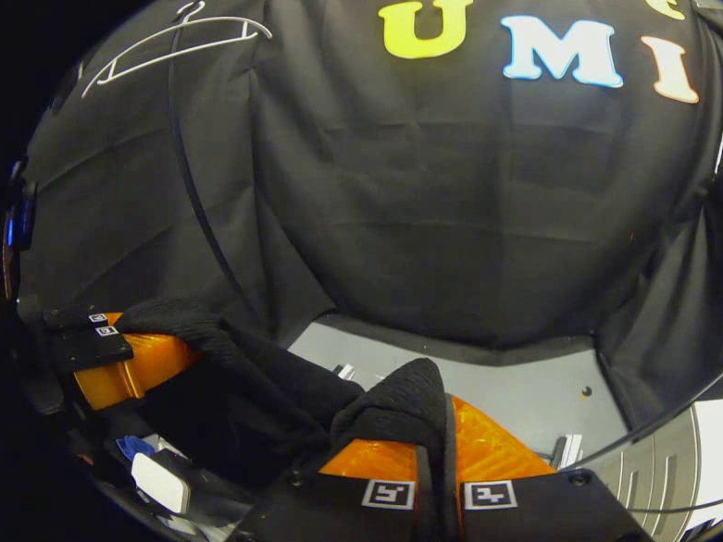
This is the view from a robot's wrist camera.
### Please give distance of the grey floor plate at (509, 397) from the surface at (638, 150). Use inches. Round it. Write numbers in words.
forty-two inches

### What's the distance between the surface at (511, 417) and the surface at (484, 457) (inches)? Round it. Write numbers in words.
forty-one inches

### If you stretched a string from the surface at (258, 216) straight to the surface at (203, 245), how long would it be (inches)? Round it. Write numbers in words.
ten inches

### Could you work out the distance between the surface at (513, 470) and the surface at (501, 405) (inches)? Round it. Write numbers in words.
forty-one inches

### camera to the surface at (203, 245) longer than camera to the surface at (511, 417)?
yes

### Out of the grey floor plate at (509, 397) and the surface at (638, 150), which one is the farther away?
the grey floor plate at (509, 397)

